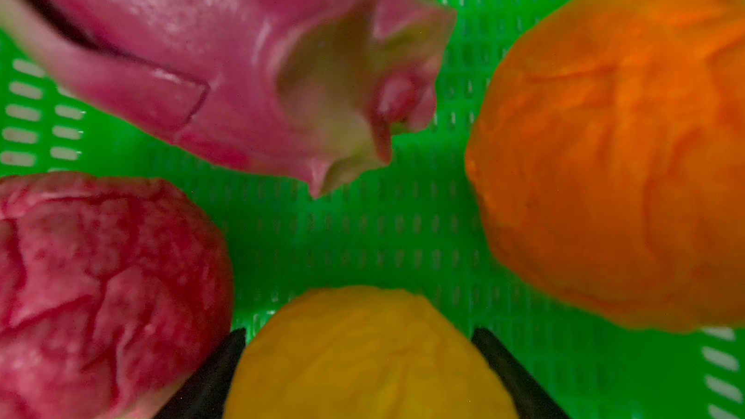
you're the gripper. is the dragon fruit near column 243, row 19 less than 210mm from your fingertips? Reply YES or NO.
YES

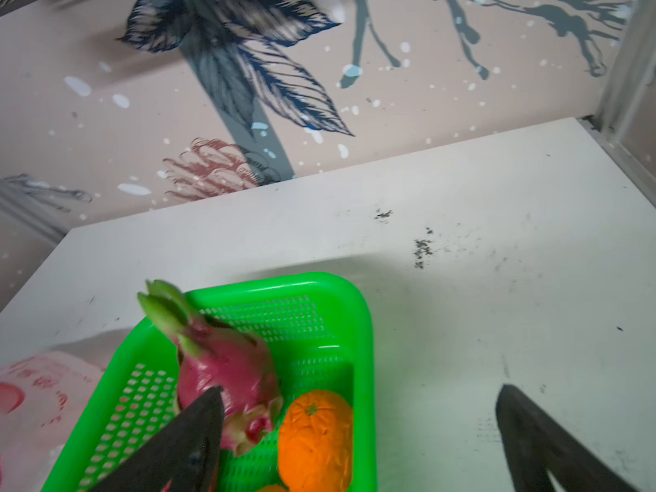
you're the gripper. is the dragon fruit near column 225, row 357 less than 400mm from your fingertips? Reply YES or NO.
YES

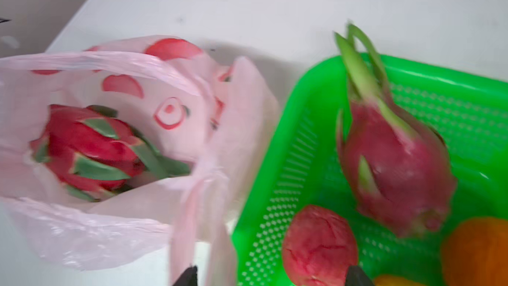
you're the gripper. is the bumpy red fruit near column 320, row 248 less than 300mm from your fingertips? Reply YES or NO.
YES

